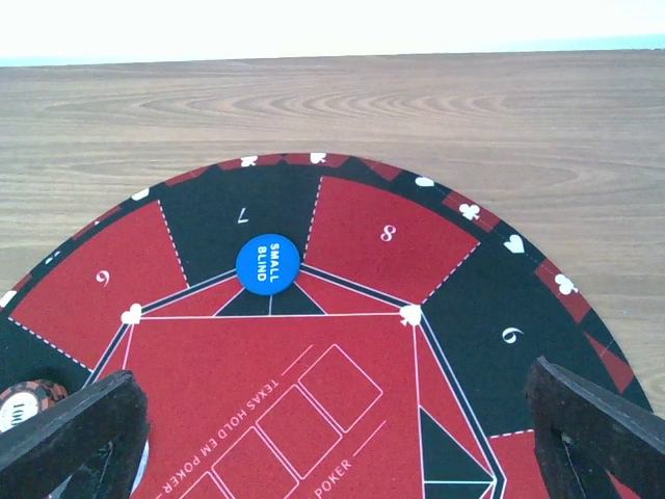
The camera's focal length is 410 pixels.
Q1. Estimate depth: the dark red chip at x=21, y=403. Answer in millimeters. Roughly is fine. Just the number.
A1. 264

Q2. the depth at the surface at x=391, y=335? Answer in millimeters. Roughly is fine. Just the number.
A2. 277

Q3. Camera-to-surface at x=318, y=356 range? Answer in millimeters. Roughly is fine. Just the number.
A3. 276

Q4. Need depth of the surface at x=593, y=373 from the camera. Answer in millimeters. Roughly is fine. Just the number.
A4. 255

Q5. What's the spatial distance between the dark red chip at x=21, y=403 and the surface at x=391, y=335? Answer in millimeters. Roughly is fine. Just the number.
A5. 248

